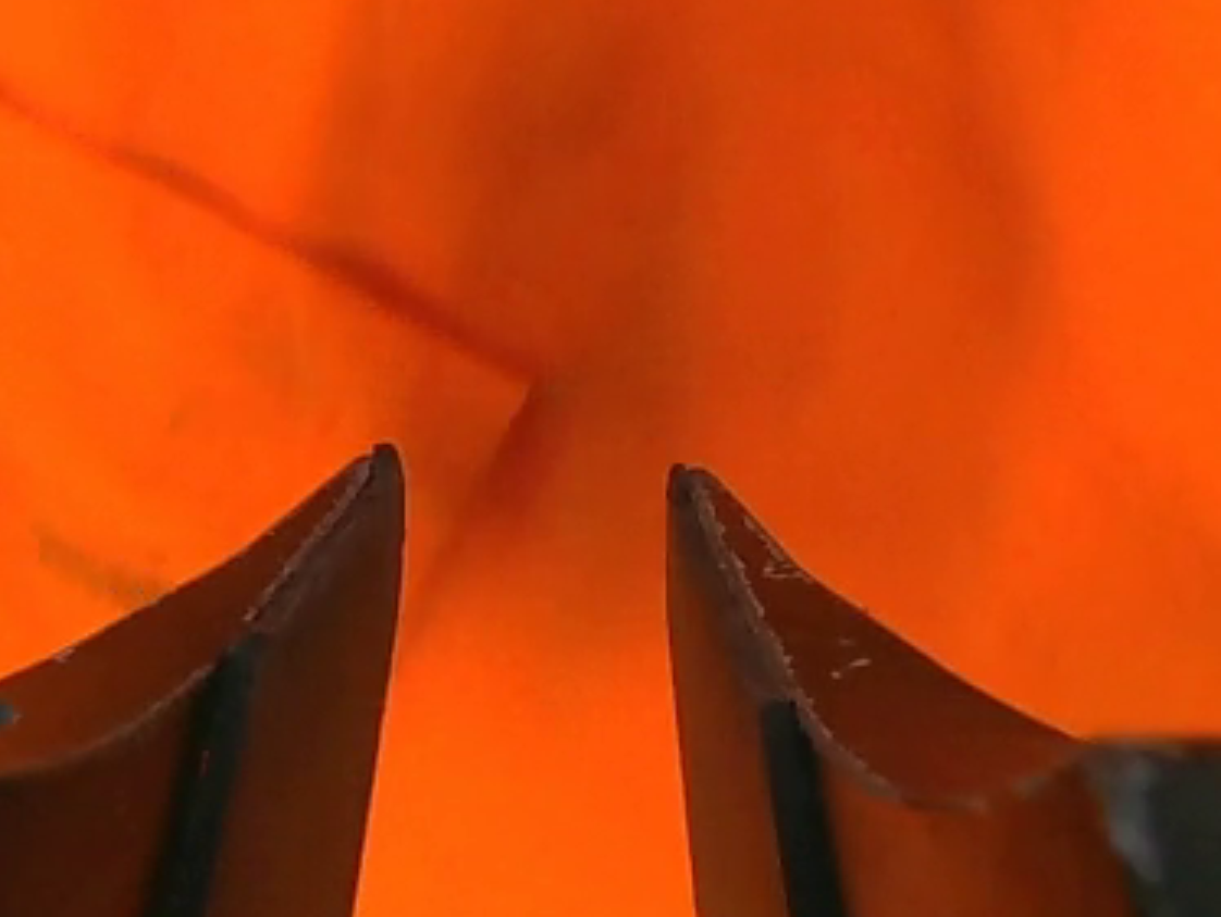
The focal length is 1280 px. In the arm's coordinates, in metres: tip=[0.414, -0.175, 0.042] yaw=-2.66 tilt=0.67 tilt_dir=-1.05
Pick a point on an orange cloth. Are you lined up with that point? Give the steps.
Orange cloth: at (967, 53)
Spot straight below the gripper: (547, 432)
Gap right in the image: about 0.052 m
Gap up in the image: about 0.050 m
Image right, in the arm's axes = (cos(yaw), sin(yaw)) = (cos(-2.66), sin(-2.66)) = (-0.886, -0.463)
Image up, in the arm's axes = (-sin(yaw), cos(yaw)) = (0.463, -0.886)
Move = gap right * image right + gap up * image up = 0.052 * (-0.886, -0.463) + 0.050 * (0.463, -0.886) = (-0.023, -0.068) m
Goal = tip + move = (0.414, -0.175) + (-0.023, -0.068) = (0.391, -0.243) m
Distance to move = sqrt((-0.023)^2 + (-0.068)^2) = 0.072 m
Lined up (within 0.02 m)? 0.072 >= 0.02, so no
